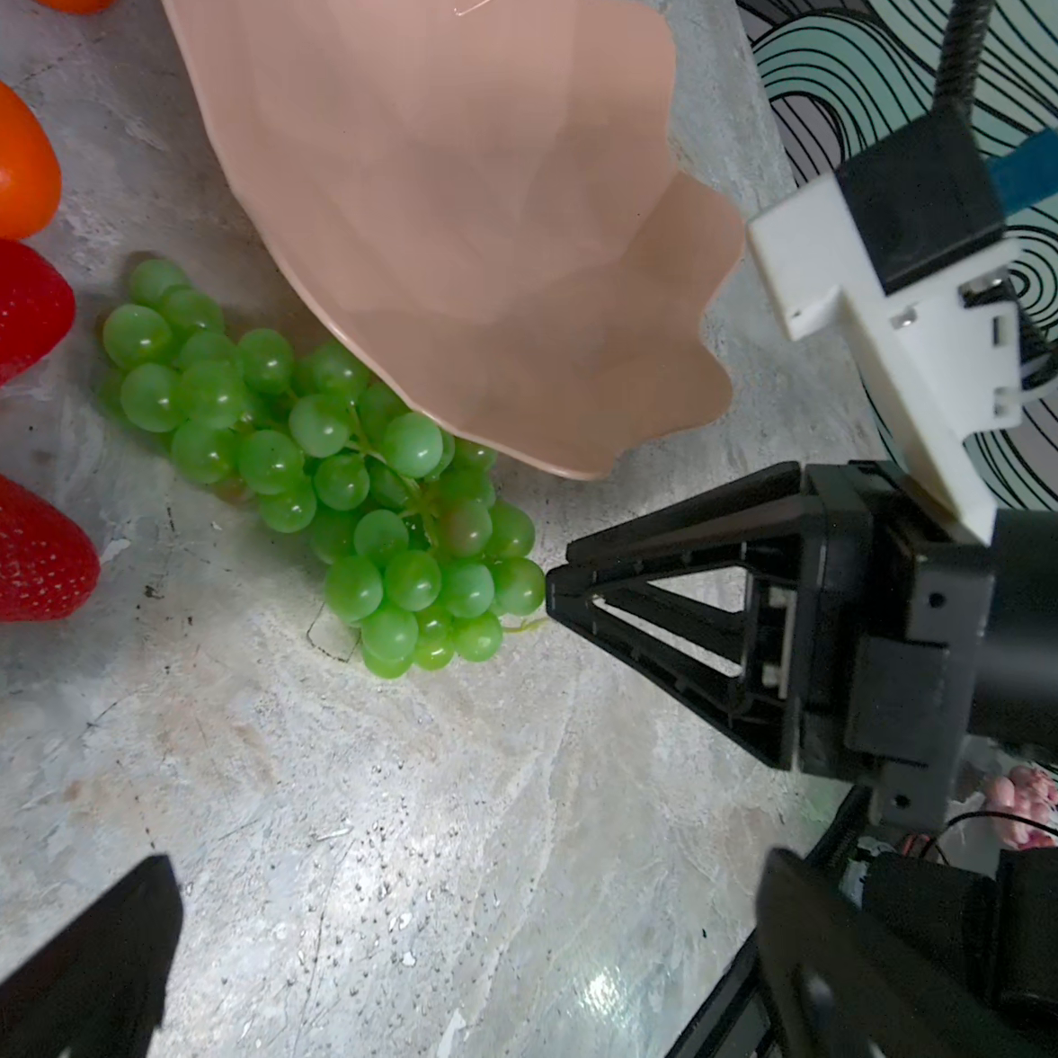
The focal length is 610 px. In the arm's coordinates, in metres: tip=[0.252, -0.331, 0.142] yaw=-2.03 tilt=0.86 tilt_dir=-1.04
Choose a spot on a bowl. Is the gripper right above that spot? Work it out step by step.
Bowl: at (460, 214)
Spot straight below the gripper: (260, 768)
Gap right in the picture ≈ 0.072 m
Gap up in the picture ≈ 0.223 m
Picture right, in the arm's axes = (cos(yaw), sin(yaw)) = (cos(-2.03), sin(-2.03)) = (-0.443, -0.896)
Picture up, in the arm's axes = (-sin(yaw), cos(yaw)) = (0.896, -0.443)
Move = gap right × picture right + gap up × picture up = 0.072 × (-0.443, -0.896) + 0.223 × (0.896, -0.443) = (0.168, -0.163) m
Target = tip + move = (0.252, -0.331) + (0.168, -0.163) = (0.420, -0.494) m
Length of the move = √(0.168² + (-0.163)²) = 0.234 m
Lined up (within 0.02 m)? 0.234 ≥ 0.02, so no
